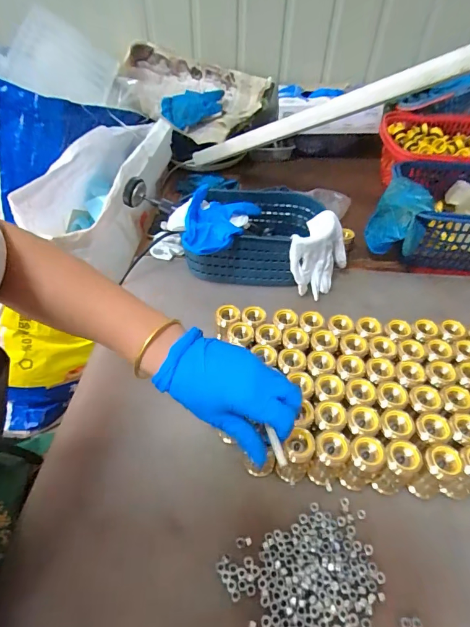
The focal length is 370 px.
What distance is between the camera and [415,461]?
33.0 centimetres

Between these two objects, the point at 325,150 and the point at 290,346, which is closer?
the point at 290,346

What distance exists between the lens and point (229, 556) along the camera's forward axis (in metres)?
0.325

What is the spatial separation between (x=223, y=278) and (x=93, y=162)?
1.130ft

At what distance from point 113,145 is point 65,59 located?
0.963 feet

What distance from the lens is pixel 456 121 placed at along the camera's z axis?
2.319ft

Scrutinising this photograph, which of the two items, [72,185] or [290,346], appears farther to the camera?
[72,185]

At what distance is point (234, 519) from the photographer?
13.70 inches

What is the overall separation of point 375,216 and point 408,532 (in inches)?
17.46

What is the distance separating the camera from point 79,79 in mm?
805

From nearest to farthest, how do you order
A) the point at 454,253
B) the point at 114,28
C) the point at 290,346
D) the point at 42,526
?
1. the point at 42,526
2. the point at 290,346
3. the point at 454,253
4. the point at 114,28

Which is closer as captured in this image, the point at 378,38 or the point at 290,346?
the point at 290,346

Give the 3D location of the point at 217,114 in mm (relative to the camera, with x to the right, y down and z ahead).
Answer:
(-39, -438, 805)

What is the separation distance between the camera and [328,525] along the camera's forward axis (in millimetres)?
342

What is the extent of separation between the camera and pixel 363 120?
29.89 inches

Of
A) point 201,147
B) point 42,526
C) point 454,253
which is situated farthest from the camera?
point 201,147

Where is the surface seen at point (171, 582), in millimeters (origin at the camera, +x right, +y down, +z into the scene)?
(-55, 232, 316)

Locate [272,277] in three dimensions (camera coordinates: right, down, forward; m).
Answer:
(0.057, -0.055, 0.559)

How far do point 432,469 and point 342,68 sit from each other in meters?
0.940

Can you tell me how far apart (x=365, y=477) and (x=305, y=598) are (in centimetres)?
11.4

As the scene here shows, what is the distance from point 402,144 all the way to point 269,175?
1.086ft

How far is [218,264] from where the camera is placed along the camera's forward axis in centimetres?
55.4

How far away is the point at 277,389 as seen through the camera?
1.020ft
